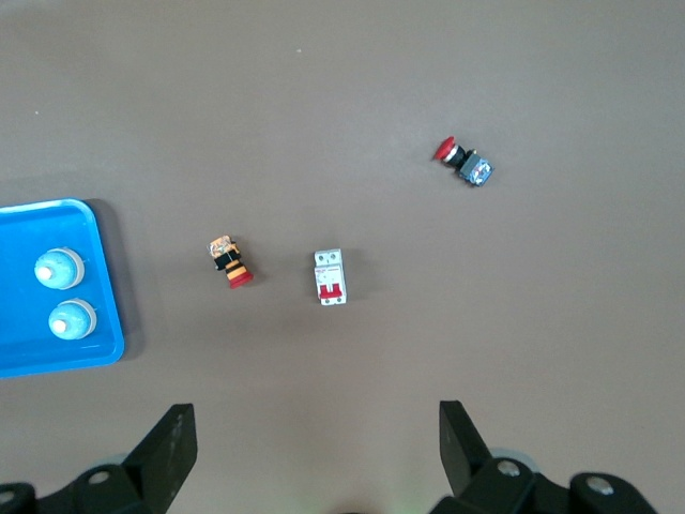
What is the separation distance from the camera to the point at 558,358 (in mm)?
651

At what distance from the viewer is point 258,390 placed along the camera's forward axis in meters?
0.68

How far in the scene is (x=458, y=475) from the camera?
0.12 m

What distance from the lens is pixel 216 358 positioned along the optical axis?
2.209 feet

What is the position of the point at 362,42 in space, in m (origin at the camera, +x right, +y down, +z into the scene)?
(0.025, -0.307, 0.584)

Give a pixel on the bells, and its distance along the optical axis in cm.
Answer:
(57, 268), 61.2 cm

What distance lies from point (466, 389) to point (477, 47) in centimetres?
51.5

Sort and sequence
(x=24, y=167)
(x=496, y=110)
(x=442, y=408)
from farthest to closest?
(x=24, y=167), (x=496, y=110), (x=442, y=408)

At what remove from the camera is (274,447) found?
0.70 metres

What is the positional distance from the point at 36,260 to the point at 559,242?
0.81 meters

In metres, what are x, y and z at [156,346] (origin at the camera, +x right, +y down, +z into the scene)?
(-0.307, 0.143, 0.673)

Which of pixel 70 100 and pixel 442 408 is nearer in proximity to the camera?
pixel 442 408

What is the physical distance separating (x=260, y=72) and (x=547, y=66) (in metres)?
0.41

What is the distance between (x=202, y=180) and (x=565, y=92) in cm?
54.3

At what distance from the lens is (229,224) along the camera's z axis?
63.4 cm

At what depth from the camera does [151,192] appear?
63.1 cm

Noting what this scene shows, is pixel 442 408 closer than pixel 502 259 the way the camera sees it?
Yes

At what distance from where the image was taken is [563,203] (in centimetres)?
61.0
